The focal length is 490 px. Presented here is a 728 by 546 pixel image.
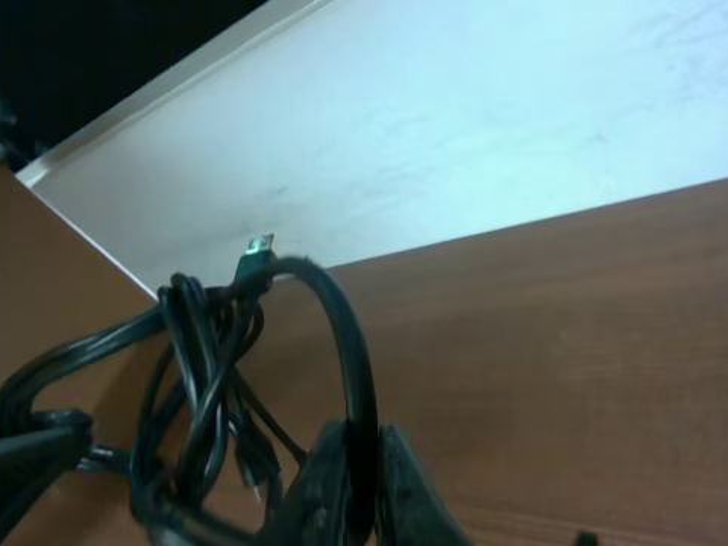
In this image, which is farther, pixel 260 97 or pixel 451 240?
pixel 451 240

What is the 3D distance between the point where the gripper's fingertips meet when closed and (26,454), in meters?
0.21

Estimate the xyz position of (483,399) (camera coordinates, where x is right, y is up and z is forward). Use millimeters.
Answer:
(126, -134, 521)

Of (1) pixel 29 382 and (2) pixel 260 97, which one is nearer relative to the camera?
(1) pixel 29 382

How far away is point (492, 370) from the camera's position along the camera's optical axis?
1.773 ft

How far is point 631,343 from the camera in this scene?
1.553 ft

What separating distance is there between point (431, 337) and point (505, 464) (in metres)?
0.20

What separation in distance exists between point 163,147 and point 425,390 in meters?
0.55

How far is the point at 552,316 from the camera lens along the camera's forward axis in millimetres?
546

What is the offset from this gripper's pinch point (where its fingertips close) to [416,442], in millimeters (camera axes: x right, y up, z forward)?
(55, -148, 435)

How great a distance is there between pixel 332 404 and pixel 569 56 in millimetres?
485

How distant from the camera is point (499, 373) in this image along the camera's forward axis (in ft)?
1.74

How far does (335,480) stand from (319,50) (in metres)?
0.58

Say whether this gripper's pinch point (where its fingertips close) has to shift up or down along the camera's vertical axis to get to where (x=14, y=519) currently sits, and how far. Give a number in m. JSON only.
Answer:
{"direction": "down", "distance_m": 0.084}

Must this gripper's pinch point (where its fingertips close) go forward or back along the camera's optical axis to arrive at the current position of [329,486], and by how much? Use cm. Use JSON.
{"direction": "back", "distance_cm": 2.7}

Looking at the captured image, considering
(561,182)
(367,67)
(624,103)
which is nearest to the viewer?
(624,103)

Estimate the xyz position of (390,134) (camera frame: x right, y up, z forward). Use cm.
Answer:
(3.4, 17.8, 63.1)

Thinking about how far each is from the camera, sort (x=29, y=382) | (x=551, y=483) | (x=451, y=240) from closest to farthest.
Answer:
(x=29, y=382), (x=551, y=483), (x=451, y=240)

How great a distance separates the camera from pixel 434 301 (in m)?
0.67

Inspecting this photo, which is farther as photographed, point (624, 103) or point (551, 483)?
point (624, 103)

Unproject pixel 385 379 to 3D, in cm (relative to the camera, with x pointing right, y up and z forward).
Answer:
(2.8, -13.4, 61.7)

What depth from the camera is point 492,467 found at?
0.46 m

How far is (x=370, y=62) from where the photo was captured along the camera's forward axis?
56.8 centimetres

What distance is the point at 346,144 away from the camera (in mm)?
663

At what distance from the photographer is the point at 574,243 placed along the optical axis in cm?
60.2

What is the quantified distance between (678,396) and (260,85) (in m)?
0.58

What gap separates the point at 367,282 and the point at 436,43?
0.37m
